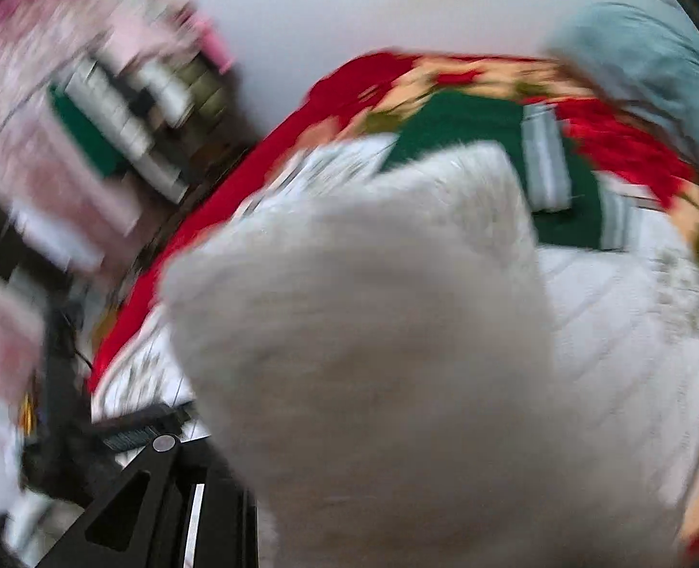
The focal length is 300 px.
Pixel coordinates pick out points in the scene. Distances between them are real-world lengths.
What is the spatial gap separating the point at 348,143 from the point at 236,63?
1.498 metres

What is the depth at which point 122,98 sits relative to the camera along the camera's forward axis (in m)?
0.873

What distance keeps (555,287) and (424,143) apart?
0.257 metres

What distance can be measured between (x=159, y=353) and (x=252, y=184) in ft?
1.341

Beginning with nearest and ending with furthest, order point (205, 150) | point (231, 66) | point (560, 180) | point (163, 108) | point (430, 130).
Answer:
point (560, 180) → point (430, 130) → point (163, 108) → point (231, 66) → point (205, 150)

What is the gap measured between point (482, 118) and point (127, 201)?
160.3cm

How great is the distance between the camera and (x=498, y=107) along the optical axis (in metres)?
0.341

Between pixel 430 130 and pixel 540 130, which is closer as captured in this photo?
pixel 540 130

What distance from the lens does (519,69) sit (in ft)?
1.890

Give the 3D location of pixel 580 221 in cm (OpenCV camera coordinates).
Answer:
(28.5, -7.8, 27.3)

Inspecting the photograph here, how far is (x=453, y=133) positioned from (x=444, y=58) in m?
0.717

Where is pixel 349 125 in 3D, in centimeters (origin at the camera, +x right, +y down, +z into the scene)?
(0.3, -37.1, 61.8)

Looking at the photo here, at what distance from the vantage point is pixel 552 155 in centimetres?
27.8

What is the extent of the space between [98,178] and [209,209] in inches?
41.37

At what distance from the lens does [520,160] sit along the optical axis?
30.0 cm

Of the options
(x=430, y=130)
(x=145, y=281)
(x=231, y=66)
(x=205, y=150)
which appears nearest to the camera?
(x=430, y=130)

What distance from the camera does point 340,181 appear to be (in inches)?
19.28

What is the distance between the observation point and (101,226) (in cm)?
118.2

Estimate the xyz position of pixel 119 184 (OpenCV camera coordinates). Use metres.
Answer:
(-1.174, -0.524, 1.104)

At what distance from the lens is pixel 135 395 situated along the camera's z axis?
0.352 m

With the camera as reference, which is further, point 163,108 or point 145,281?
point 163,108

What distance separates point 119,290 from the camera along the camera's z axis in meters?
1.360
